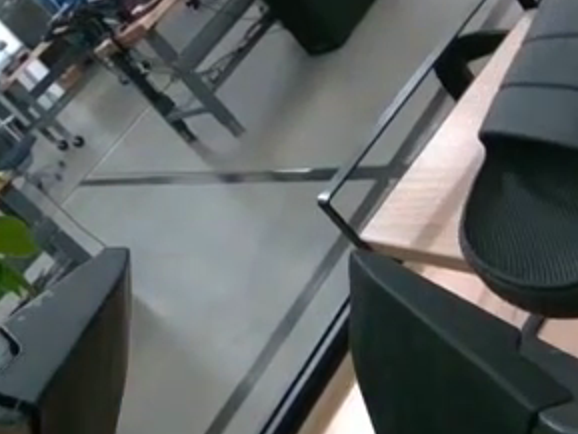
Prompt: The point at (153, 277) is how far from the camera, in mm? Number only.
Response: 3215

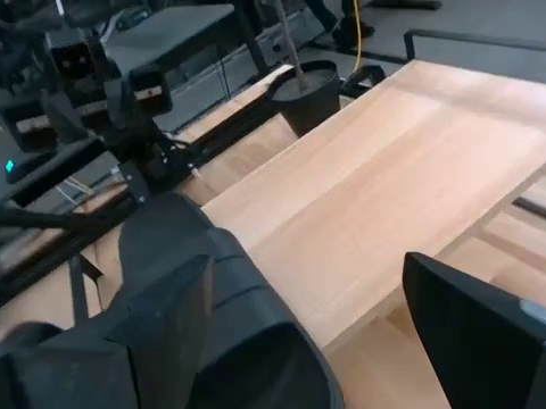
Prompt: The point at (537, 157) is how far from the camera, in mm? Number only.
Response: 252

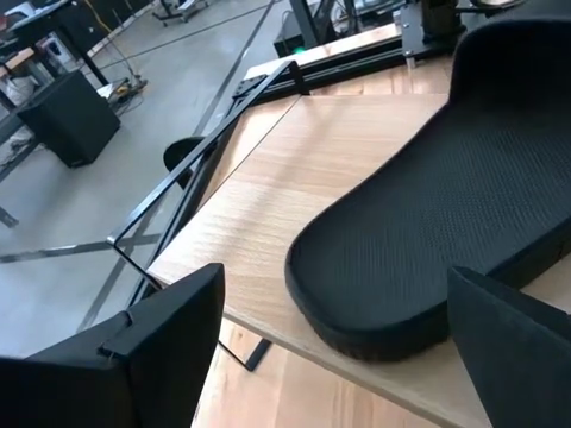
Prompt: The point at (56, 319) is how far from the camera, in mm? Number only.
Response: 2085

